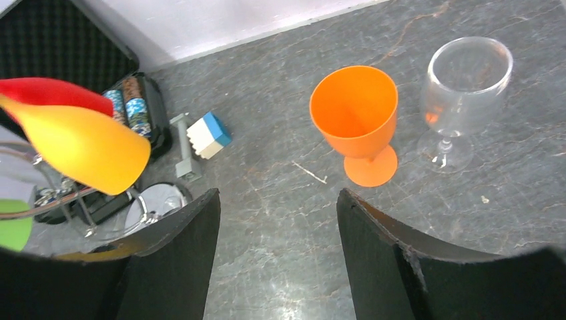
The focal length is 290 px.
The estimated depth of the white-and-blue toy brick at pixel (207, 133) from the camera is 20.4 inches.
A gripper closing on the white-and-blue toy brick at pixel (207, 133) needs an opening of about 2.7 inches.
The direct distance between the white-and-blue toy brick at pixel (207, 133) and the orange goblet at pixel (354, 95) works out to 11.5 inches.
